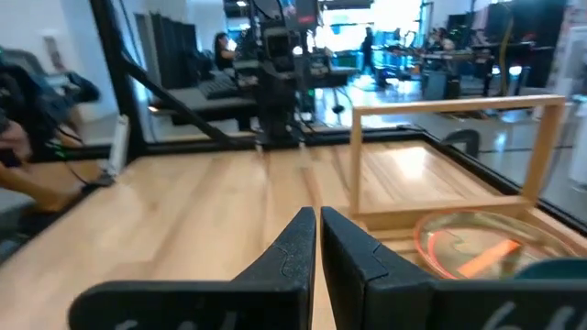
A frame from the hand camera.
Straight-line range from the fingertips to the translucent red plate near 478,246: 33 centimeters.
